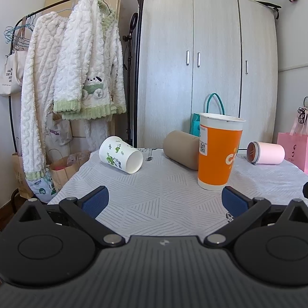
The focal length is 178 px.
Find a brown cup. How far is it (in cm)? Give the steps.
Pixel: (181, 149)
Opposite edges: (178, 162), (188, 133)
Span in the image = √((188 − 178)² + (162 − 133)²) = 31 px
True span ≈ 7.3 cm
Depth = focal length × true span / span in the image = 178 × 7.3 / 31 = 41.9 cm
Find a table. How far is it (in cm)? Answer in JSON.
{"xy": [161, 189], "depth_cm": 31.4}
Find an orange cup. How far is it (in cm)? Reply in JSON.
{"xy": [217, 151], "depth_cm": 28.9}
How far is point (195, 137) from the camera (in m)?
0.399
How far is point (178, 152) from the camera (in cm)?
40.8
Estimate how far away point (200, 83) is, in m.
1.063
